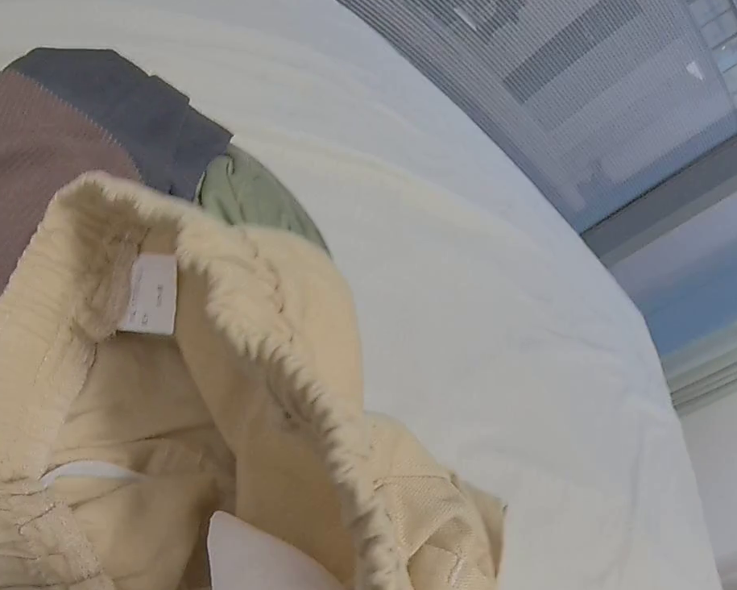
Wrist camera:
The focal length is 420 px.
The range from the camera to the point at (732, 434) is 59 in.
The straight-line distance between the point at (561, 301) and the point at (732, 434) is 68 in.
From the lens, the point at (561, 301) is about 28 in away.
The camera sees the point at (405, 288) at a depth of 15 in.
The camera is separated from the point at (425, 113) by 30 in.
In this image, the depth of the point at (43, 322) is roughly 5 in.
